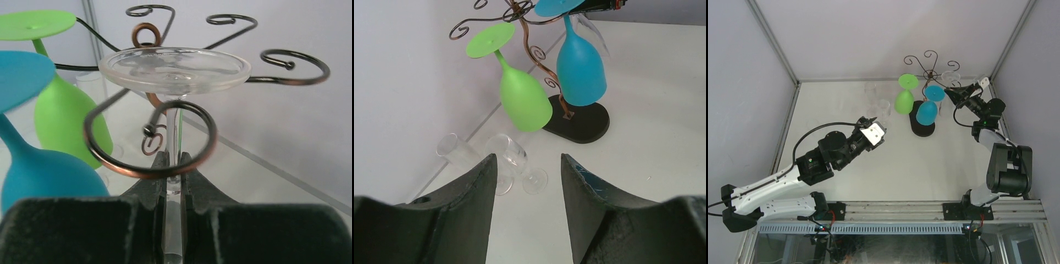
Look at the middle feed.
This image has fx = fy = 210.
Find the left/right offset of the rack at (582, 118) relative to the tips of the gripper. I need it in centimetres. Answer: Right 13.7cm.
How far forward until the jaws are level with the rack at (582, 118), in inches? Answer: 12.0in.
